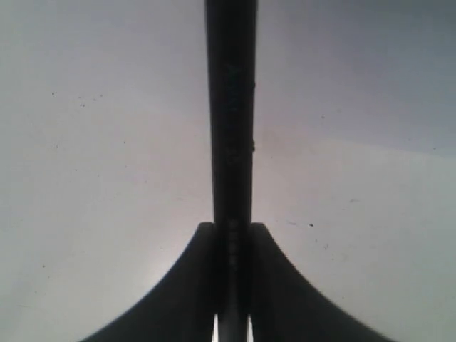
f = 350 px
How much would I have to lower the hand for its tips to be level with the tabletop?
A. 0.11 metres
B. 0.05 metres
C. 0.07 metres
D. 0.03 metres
B
